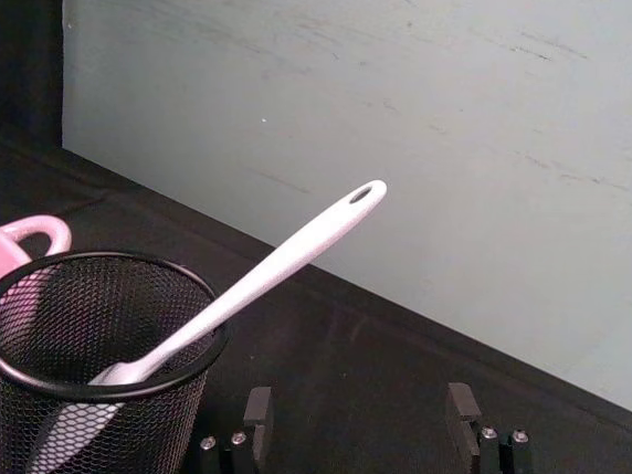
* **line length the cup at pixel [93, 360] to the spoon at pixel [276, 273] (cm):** 12.8
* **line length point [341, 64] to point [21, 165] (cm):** 44.2
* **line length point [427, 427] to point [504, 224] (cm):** 43.6
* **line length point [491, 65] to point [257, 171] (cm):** 41.4
